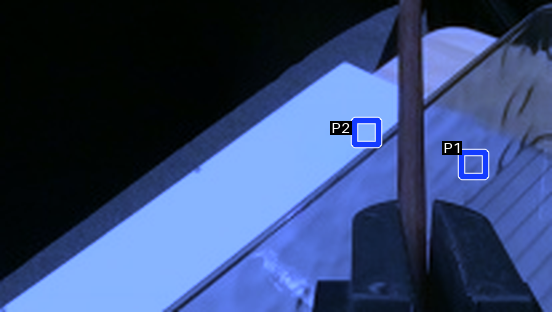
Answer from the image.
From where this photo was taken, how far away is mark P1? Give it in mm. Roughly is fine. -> 265
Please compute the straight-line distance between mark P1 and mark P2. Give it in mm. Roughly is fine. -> 83
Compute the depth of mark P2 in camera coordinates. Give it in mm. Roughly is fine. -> 335
